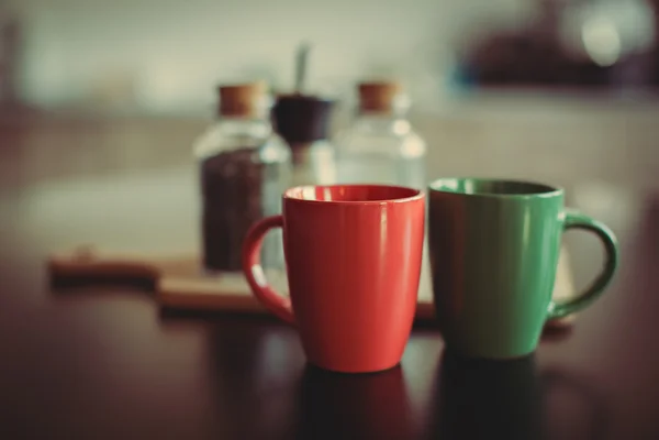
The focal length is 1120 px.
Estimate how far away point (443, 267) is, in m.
0.757
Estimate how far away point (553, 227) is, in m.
0.750
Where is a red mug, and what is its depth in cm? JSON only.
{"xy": [346, 271], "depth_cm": 71.5}
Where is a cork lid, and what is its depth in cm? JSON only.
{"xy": [243, 98], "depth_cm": 88.7}
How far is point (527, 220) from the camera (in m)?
0.739
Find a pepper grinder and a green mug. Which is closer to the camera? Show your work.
Pepper grinder: pixel (306, 129), depth ≈ 95.7 cm
Green mug: pixel (501, 262), depth ≈ 74.1 cm
Compare the depths: 74.1 < 95.7
Answer: green mug
